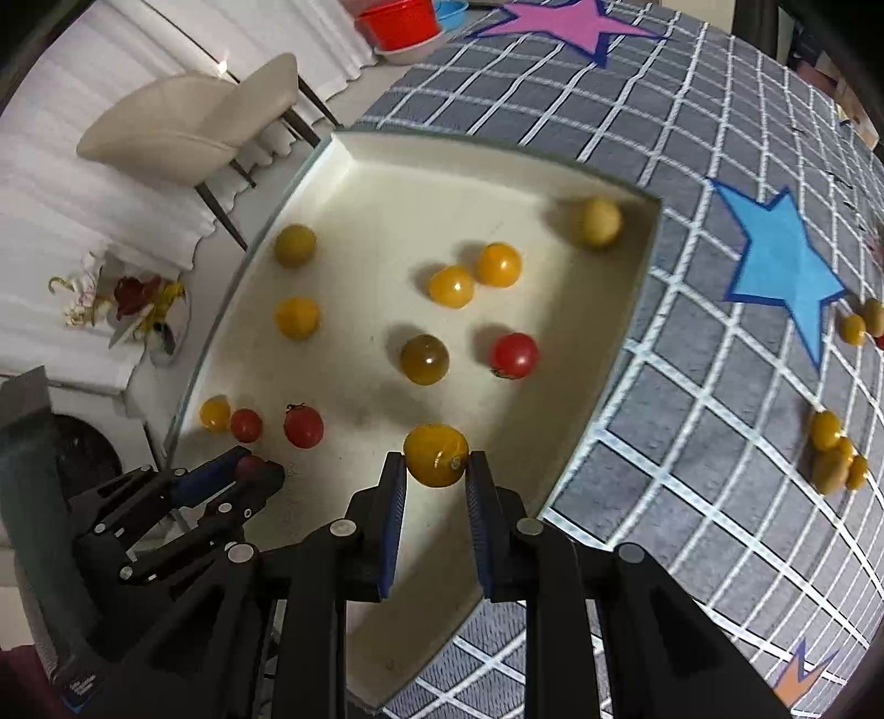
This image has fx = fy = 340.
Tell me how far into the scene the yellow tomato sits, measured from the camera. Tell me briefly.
About 113 millimetres from the camera.
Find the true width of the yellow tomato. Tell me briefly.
Around 22 millimetres, I'd say.
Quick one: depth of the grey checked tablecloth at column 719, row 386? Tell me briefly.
Depth: 121 millimetres.
